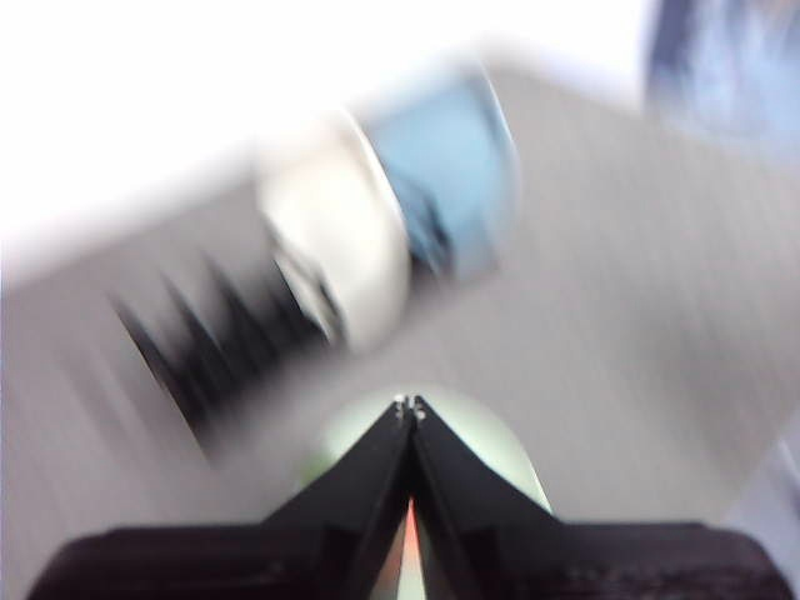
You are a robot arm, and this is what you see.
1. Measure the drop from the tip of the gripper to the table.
35.9 centimetres
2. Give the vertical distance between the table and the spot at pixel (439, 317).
0.0 centimetres
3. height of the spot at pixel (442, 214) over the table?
5.1 centimetres
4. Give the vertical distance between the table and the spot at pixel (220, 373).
2.5 centimetres
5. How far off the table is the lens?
47.6 centimetres
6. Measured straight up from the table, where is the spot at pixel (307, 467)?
0.0 centimetres
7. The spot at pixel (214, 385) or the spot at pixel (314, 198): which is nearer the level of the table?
the spot at pixel (214, 385)
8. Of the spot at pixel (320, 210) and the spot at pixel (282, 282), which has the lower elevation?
the spot at pixel (282, 282)
